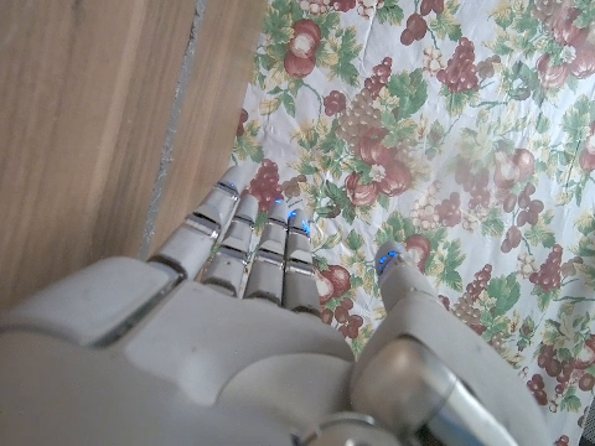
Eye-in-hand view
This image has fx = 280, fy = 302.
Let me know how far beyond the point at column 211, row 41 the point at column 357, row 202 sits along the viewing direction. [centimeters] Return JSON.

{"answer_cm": 24.3}

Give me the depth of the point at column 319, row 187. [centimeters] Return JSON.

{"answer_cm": 52.3}

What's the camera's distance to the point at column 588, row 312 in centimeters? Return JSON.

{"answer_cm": 55.8}

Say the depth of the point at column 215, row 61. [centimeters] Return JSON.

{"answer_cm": 30.9}

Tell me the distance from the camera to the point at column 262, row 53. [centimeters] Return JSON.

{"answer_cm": 50.7}

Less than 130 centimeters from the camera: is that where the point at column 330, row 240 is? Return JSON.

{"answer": true}

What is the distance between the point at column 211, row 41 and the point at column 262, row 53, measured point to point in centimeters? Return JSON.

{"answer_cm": 24.9}

